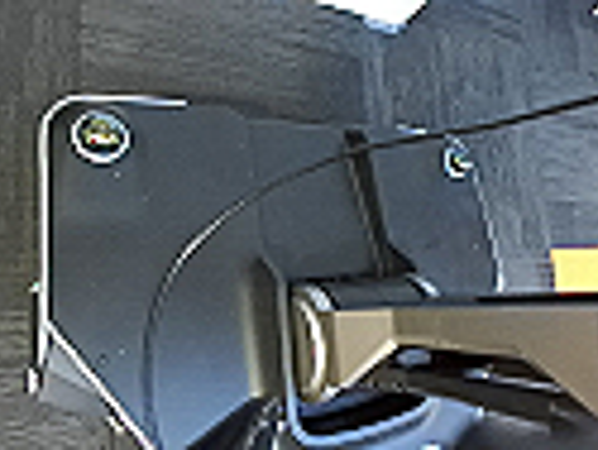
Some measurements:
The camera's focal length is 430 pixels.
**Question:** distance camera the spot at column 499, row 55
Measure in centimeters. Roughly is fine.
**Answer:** Estimated at 128 centimeters.

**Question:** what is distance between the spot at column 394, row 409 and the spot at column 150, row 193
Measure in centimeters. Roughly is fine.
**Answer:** Roughly 40 centimeters in a straight line.

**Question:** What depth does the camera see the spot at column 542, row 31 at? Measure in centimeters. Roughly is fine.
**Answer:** Depth: 141 centimeters.

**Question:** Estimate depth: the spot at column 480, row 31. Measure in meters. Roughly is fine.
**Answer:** Maybe 1.26 meters.

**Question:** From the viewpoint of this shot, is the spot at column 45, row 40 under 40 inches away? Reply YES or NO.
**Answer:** YES

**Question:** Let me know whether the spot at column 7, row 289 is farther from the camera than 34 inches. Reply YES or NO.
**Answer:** NO

